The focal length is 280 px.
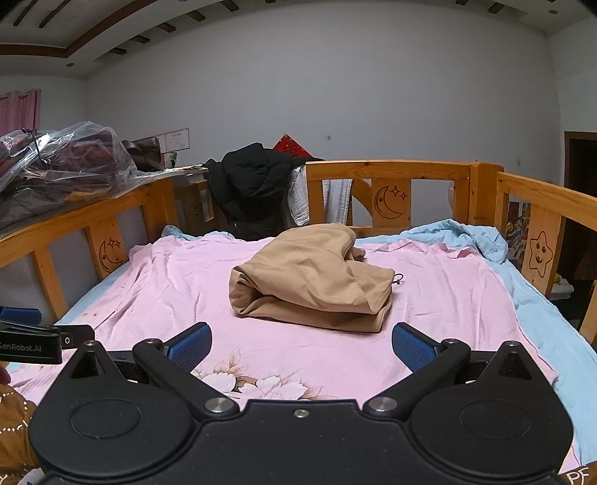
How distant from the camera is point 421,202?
2207 mm

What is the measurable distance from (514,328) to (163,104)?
3.093m

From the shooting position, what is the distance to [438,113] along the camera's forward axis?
1.918 m

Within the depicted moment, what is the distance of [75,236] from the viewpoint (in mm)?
545

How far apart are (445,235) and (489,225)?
0.510 ft

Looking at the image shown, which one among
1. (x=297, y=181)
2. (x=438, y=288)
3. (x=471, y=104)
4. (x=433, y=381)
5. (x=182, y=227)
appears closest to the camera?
(x=433, y=381)

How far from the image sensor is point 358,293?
0.428 metres

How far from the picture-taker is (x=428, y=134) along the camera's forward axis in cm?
200.4

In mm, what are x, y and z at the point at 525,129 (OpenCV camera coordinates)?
(2050, -1185, 1755)

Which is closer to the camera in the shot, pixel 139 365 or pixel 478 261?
pixel 139 365

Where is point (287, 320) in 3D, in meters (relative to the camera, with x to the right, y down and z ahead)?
(-0.026, 0.105, 0.463)

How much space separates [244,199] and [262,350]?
81.7 centimetres

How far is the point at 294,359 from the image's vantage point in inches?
14.83

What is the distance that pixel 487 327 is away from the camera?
370mm

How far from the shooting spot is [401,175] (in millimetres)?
748

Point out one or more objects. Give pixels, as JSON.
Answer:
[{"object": "blue sheet", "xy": [541, 336]}]

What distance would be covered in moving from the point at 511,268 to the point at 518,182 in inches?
8.66

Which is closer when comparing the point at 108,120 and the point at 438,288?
the point at 438,288
